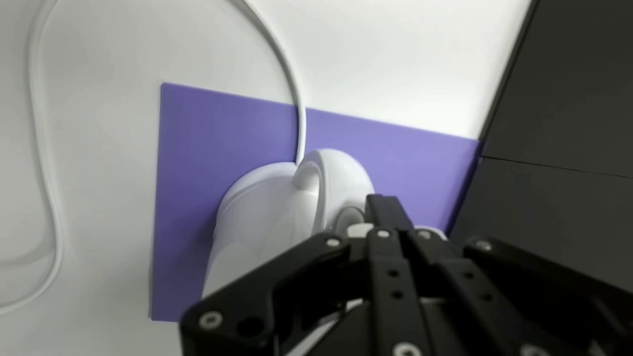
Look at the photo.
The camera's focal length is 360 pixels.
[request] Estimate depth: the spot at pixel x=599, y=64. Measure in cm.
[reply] 32.6 cm
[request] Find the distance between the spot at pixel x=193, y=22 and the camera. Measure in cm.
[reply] 27.9 cm
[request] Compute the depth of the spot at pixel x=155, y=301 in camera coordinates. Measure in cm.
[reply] 38.4 cm
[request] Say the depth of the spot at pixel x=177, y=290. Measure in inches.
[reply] 15.0 in
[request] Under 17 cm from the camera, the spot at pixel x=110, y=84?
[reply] no
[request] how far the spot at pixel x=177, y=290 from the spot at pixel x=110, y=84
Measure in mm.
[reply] 214 mm
